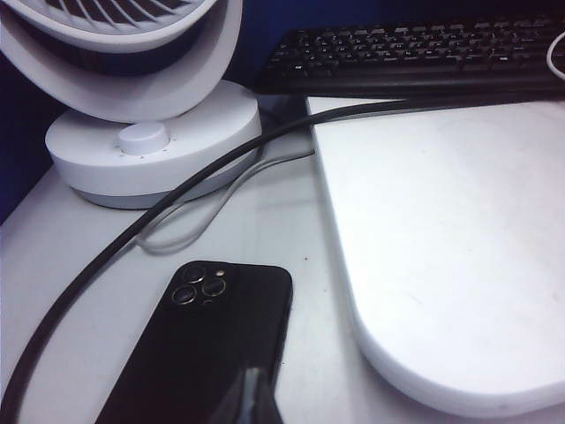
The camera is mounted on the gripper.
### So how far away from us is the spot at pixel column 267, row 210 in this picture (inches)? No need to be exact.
About 13 inches from the camera.

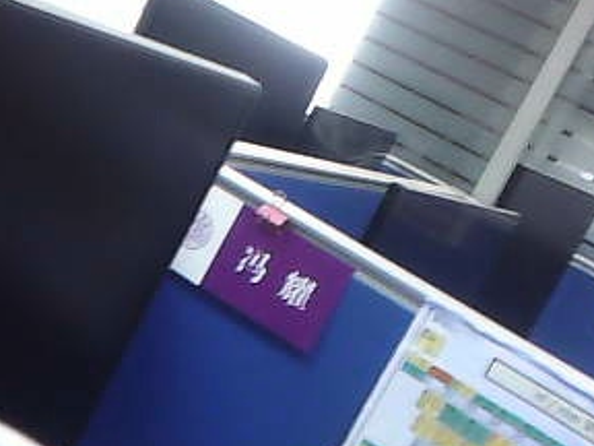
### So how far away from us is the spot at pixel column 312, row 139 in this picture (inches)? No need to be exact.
About 61 inches from the camera.

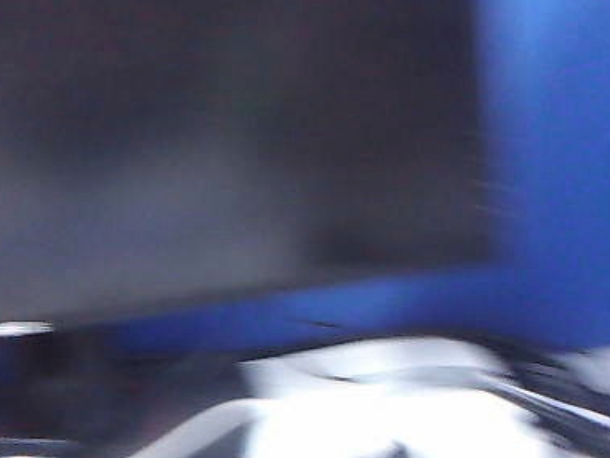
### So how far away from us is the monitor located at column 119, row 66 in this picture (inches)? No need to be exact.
About 15 inches from the camera.

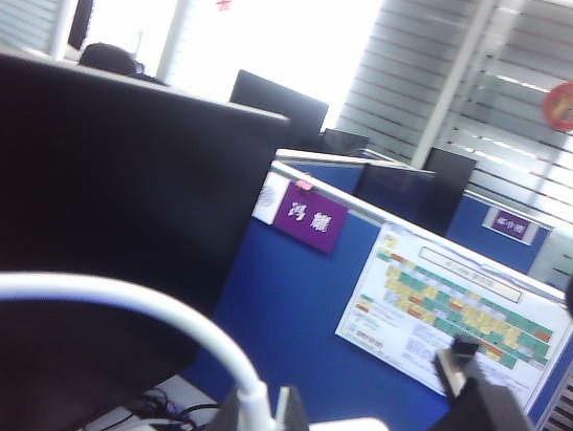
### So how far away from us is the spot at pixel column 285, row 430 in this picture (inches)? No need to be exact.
About 3 inches from the camera.

